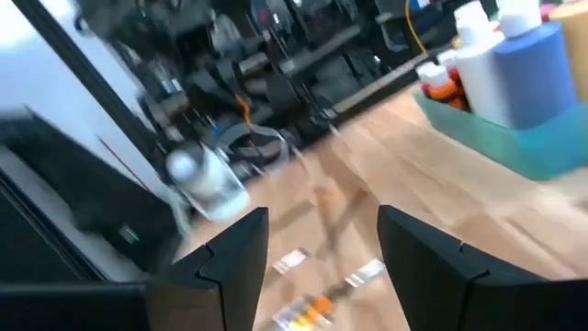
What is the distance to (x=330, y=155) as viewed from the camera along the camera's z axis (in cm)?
63.9

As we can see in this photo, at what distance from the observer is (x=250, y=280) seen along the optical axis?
0.08 m

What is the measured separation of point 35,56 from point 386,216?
4.01m

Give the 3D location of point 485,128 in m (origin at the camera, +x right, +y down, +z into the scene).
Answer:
(0.205, -0.041, 0.329)

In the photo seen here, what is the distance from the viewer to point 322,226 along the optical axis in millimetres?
440

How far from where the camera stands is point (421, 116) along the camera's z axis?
0.57m

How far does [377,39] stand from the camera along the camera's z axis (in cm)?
345.1

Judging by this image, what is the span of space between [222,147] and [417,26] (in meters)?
2.96

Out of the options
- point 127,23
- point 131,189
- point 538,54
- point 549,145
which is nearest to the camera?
point 538,54

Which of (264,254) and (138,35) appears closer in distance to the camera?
(264,254)

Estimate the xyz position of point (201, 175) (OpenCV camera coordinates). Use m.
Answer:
(-0.205, 0.020, 0.615)

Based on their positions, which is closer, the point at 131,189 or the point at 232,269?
the point at 232,269

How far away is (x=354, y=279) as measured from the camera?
0.33 metres

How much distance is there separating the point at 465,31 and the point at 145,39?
368 mm

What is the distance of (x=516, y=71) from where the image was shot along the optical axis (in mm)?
263

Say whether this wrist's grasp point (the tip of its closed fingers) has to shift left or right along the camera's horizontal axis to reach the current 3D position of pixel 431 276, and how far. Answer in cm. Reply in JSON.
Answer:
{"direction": "right", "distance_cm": 2.1}

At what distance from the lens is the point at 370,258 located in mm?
336

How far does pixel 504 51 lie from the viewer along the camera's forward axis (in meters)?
0.26

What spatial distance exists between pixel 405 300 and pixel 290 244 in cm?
37.2

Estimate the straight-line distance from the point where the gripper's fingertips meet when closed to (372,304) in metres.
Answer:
0.22

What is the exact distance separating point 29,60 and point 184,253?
3.51 metres

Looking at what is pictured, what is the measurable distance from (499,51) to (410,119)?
314mm

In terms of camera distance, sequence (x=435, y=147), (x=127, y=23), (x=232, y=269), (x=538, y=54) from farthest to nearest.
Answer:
1. (x=435, y=147)
2. (x=127, y=23)
3. (x=538, y=54)
4. (x=232, y=269)

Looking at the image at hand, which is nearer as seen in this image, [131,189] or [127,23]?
[127,23]

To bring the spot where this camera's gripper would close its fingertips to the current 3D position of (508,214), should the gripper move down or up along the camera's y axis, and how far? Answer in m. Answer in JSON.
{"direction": "down", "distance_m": 0.030}

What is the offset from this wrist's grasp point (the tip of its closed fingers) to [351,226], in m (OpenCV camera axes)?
(0.058, 0.065, 0.295)

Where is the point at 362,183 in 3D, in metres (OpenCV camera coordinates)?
(0.099, 0.029, 0.478)
